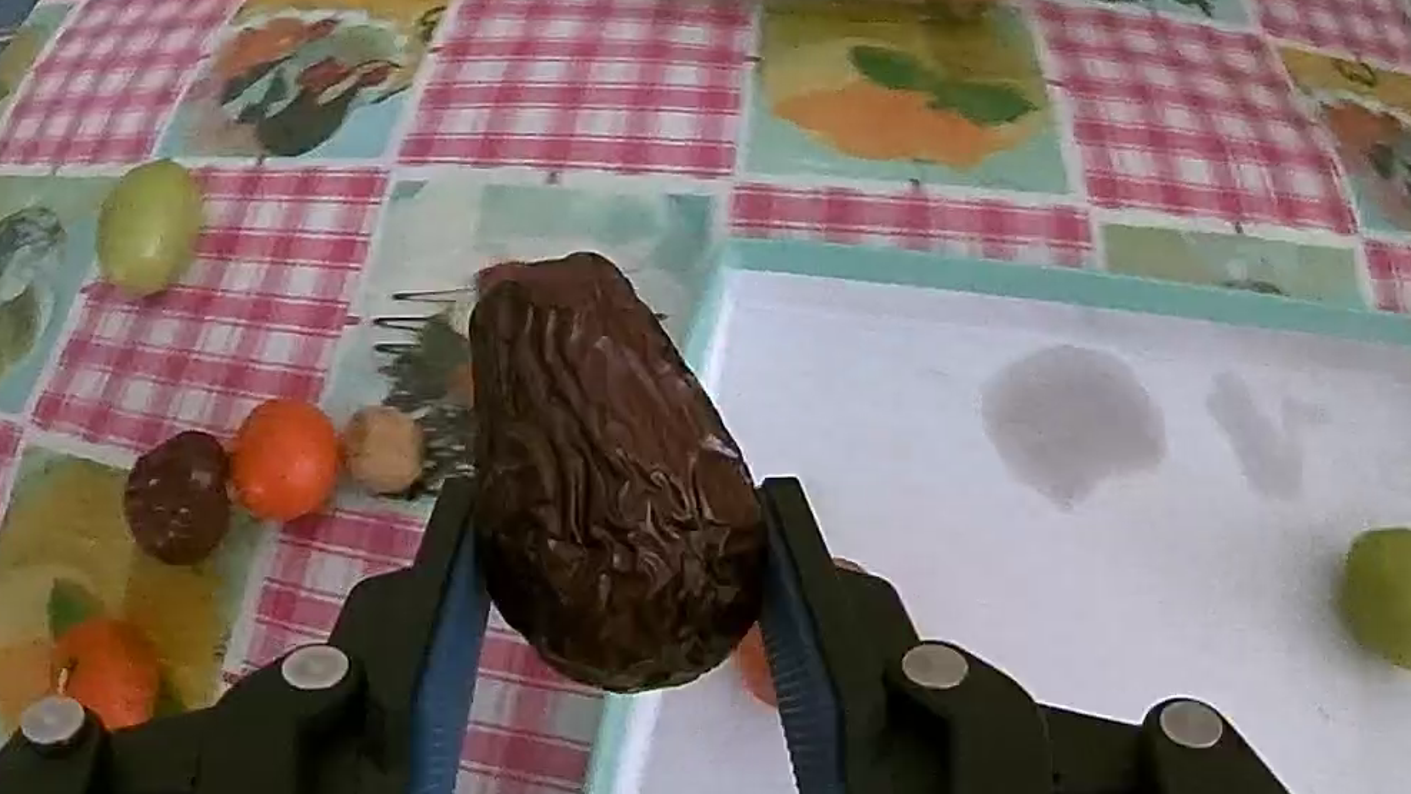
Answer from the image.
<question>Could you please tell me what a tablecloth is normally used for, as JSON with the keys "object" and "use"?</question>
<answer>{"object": "tablecloth", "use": "covering a table to protect and decorate it"}</answer>
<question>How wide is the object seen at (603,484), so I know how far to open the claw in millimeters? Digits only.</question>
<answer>33</answer>
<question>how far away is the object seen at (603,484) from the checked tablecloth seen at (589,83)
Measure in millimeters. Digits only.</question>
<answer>241</answer>
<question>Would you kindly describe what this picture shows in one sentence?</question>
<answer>A gripper holds a brown, wrinkled, date-like item above a colourful patterned tablecloth and a white tray, with small fruit-like items scattered around.</answer>
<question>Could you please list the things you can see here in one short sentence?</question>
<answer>I can see a gripper, a brown wrinkled date-like item, several small round or oval items in green, orange, tan and dark red, a white tray with a teal edge, and a patterned tablecloth.</answer>
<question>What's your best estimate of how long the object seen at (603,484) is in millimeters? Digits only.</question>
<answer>54</answer>
